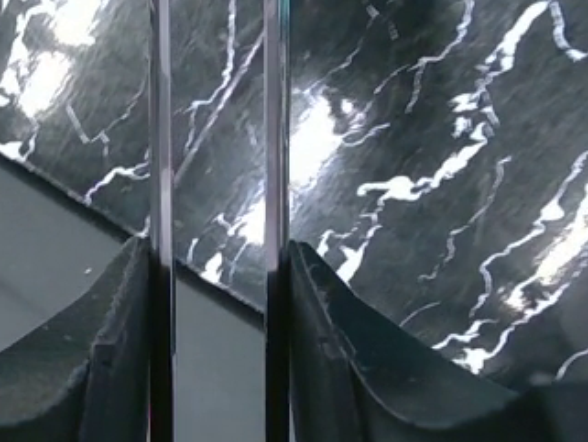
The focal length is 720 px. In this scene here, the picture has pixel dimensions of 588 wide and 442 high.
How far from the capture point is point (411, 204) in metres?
0.284

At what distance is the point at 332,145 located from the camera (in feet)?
0.913

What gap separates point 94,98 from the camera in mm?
283

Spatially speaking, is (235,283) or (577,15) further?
(235,283)

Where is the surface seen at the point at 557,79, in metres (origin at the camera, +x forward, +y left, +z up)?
(0.258, -0.093, 0.050)

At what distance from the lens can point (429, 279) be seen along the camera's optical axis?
0.295 metres

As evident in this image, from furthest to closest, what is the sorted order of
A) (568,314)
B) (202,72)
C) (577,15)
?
(568,314) > (202,72) > (577,15)

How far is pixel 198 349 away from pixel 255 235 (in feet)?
0.201

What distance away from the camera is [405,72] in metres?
0.264

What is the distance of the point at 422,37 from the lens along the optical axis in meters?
0.258

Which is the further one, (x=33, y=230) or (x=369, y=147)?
(x=33, y=230)

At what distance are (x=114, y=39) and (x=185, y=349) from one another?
0.454 feet

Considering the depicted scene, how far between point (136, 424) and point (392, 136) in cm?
18.9

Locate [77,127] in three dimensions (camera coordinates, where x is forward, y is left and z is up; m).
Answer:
(0.289, 0.090, 0.039)

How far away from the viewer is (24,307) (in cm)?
32.4

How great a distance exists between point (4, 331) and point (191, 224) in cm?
11.0

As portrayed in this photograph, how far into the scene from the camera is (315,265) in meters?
0.130

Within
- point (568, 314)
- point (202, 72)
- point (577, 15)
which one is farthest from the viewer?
point (568, 314)

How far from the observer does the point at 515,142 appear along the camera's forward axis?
10.59 inches

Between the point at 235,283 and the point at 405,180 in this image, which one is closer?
the point at 405,180

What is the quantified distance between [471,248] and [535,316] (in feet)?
0.126

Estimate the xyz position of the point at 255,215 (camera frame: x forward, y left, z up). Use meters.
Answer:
(0.294, 0.016, 0.003)

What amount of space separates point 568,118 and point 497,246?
55 millimetres
